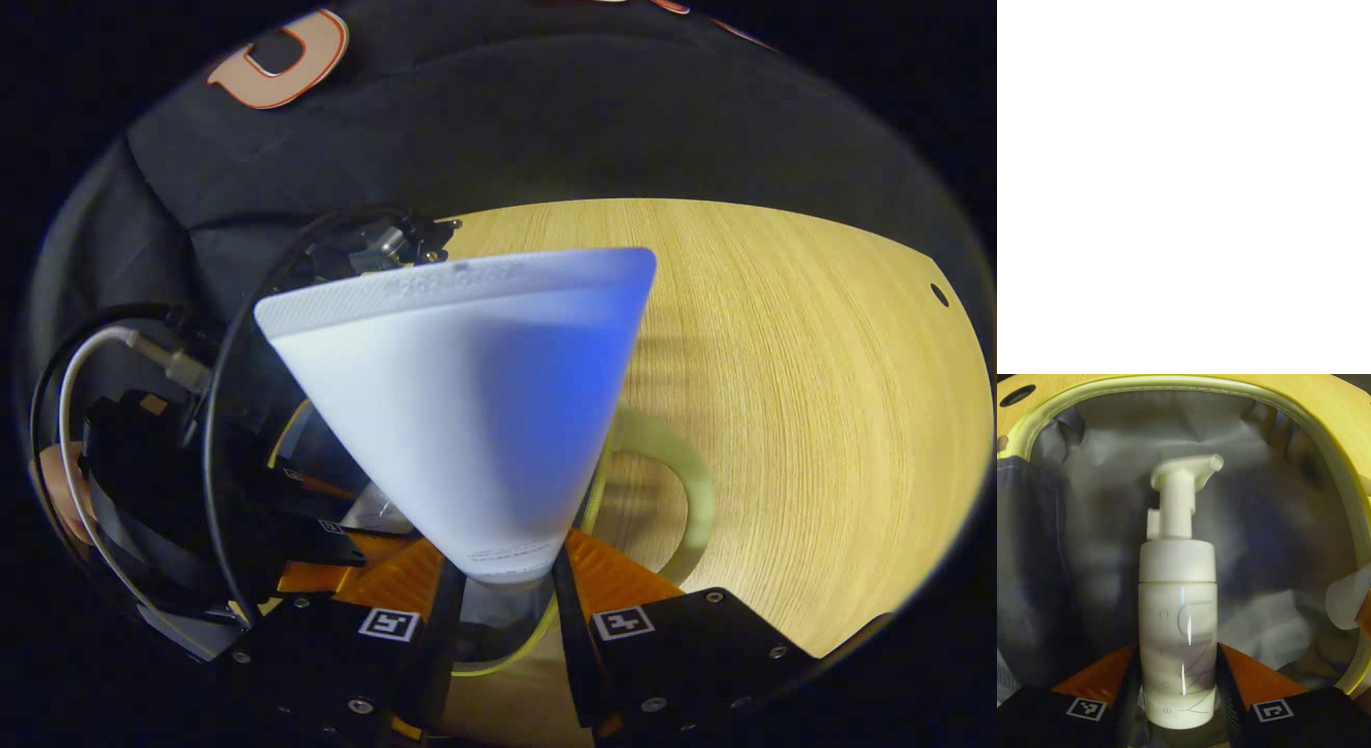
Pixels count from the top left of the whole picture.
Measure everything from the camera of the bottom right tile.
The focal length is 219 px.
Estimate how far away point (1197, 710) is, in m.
0.09
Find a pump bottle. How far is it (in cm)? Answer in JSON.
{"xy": [1177, 608], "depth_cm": 9.7}
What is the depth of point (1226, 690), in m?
0.09
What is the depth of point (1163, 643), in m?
0.10
